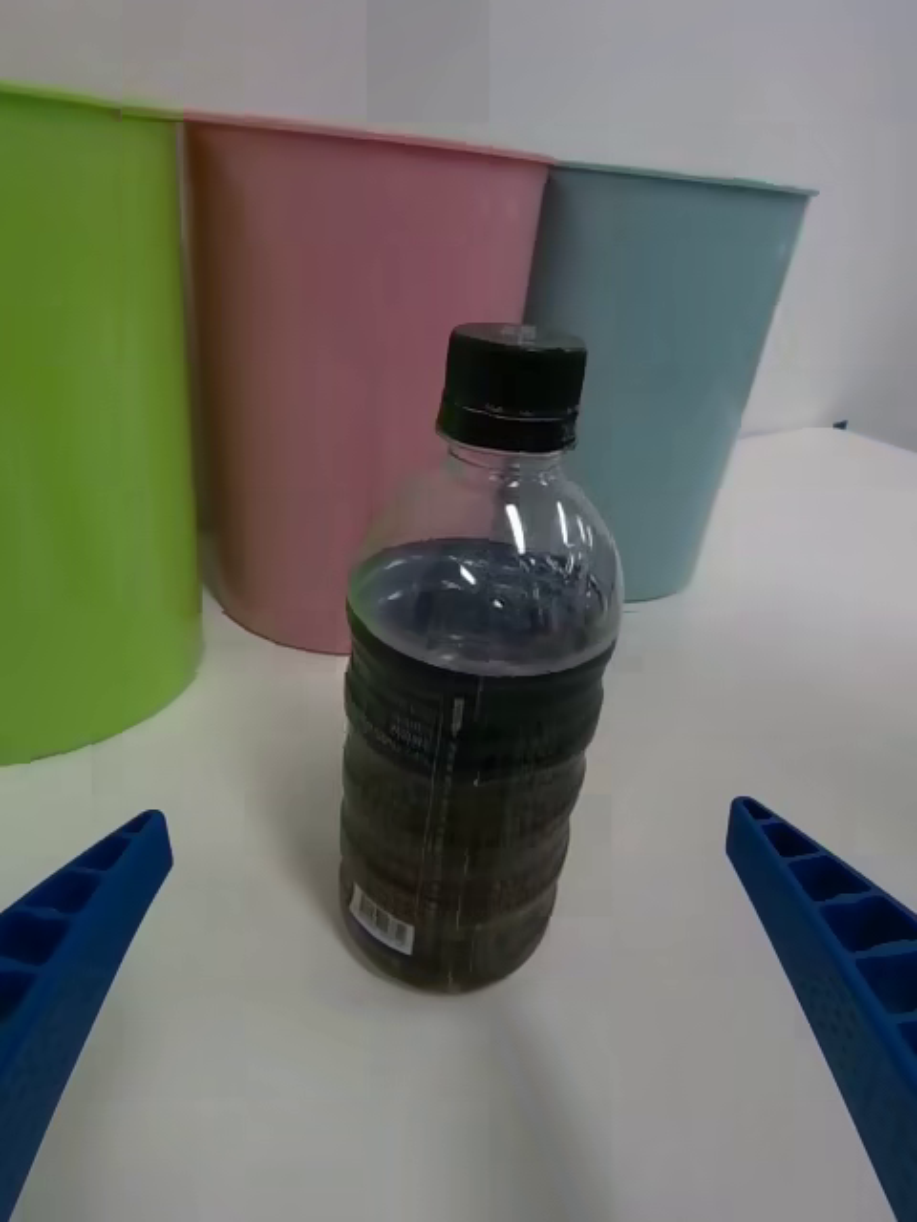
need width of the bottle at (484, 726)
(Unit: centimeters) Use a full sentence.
Edge to edge, the bottle at (484, 726) spans 6 centimeters.
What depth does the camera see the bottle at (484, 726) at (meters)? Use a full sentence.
The distance between the lens and the bottle at (484, 726) is 0.17 meters.
